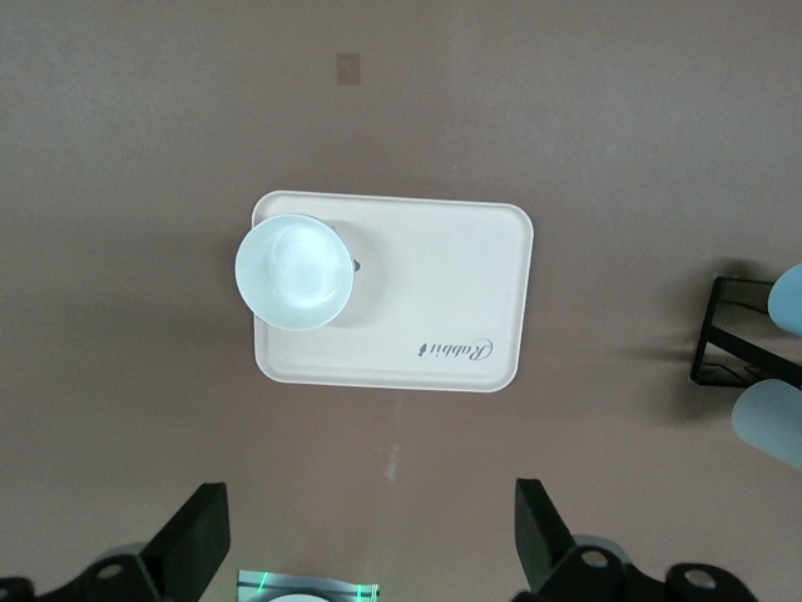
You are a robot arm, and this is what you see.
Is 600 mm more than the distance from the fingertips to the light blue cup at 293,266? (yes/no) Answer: Yes
